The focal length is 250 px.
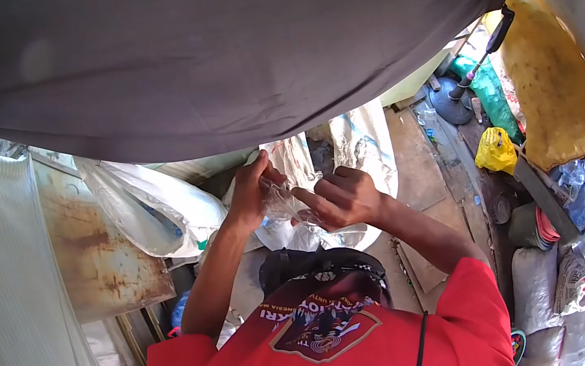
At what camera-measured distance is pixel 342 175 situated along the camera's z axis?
0.341 metres

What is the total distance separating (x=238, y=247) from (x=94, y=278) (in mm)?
804

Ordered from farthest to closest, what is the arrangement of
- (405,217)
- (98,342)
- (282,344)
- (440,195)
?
1. (440,195)
2. (98,342)
3. (405,217)
4. (282,344)

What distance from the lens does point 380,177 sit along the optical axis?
117.6 centimetres

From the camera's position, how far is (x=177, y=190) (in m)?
1.000

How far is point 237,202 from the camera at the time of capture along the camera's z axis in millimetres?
360

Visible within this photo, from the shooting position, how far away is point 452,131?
150.8cm

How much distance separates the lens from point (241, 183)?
1.151 ft

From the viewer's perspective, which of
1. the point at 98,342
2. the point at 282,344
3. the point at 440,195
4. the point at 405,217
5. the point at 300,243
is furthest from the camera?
the point at 440,195

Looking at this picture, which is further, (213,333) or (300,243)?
(300,243)

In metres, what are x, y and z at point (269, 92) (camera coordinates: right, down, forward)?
(-0.067, -0.267, 0.706)

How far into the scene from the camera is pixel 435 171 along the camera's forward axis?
1438 millimetres

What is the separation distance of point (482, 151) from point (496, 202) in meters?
0.375

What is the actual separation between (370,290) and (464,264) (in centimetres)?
19.6

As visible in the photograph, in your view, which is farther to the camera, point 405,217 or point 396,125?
point 396,125

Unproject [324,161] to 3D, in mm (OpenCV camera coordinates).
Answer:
(174, -115, 1342)

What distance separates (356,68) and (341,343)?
2.546ft

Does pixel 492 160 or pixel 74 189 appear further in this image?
pixel 492 160

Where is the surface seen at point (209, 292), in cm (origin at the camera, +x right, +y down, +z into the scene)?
(-13.6, 18.2, 37.0)

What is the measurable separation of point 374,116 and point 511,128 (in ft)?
4.400

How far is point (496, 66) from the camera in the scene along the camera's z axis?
1233 millimetres

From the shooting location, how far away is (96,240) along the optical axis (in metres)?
0.825

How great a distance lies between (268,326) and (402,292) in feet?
4.393
